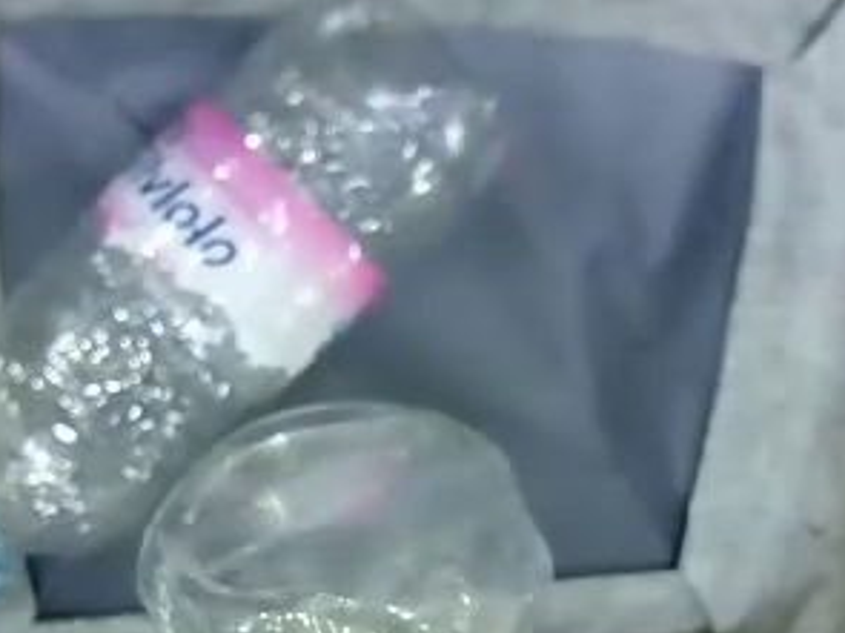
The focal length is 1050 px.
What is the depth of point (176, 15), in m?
0.221
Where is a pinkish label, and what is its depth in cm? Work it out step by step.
Location: (204, 204)
Edge pixels: (142, 155), (333, 337)
Apparent span = sqrt((333 - 142)^2 + (337 - 155)^2) = 264 px
Actual span ≈ 5.4 cm
Distance from the camera = focal length * actual span / apparent span = 1050 * 5.4 / 264 = 21.5 cm
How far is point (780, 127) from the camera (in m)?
0.263
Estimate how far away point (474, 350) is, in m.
0.277
